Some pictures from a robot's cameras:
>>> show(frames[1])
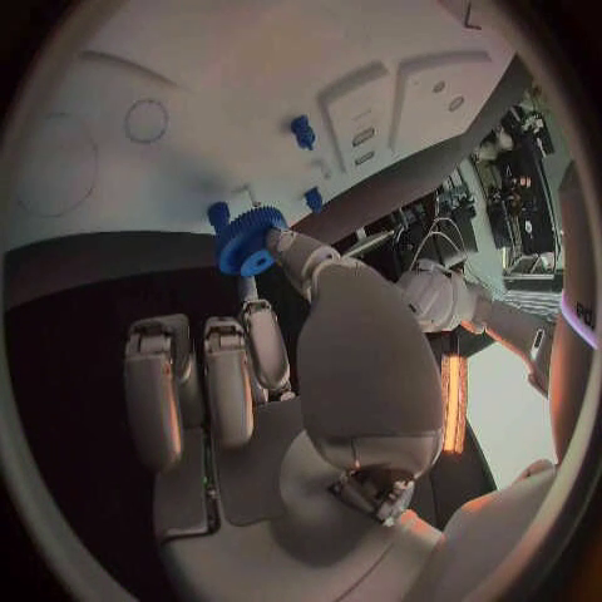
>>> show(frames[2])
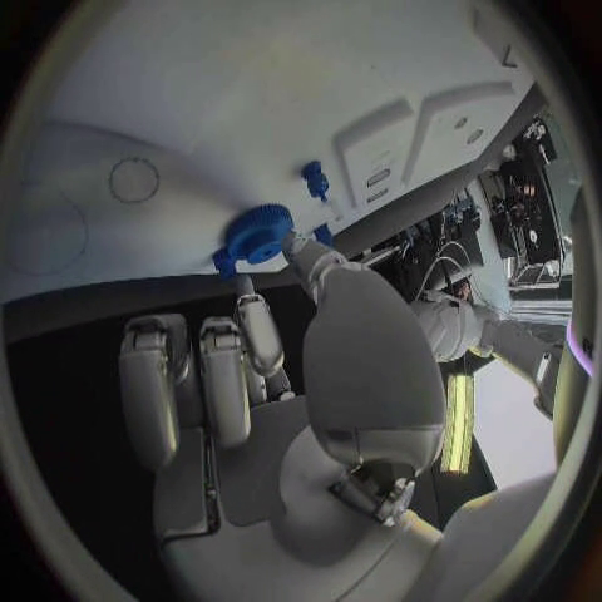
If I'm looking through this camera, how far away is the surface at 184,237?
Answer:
105 millimetres
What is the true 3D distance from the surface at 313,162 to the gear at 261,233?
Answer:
59 millimetres
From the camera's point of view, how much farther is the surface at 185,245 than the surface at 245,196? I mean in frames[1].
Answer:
33 millimetres
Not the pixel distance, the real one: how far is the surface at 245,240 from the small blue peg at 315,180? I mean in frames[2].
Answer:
65 millimetres
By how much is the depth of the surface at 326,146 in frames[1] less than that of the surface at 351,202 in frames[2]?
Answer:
36 millimetres
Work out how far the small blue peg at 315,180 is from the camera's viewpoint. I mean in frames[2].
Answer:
100 millimetres
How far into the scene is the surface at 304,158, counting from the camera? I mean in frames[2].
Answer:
92 millimetres
